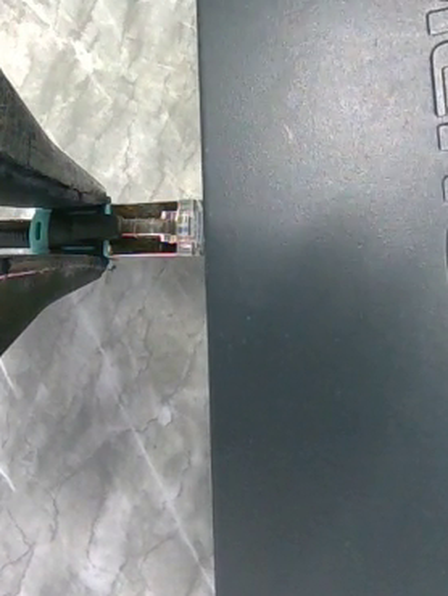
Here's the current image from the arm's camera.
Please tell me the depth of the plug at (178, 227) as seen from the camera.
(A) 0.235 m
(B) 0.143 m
B
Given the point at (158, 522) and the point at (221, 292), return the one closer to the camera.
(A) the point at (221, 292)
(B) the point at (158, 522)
A
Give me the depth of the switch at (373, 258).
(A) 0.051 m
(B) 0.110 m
B
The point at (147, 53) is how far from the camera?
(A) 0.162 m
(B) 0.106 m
A
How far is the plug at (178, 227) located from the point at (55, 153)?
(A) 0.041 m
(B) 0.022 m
A
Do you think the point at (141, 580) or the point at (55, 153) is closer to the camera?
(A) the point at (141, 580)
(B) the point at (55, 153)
B
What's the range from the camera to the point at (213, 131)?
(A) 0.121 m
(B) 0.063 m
A
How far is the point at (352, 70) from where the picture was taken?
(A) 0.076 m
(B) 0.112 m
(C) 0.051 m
B
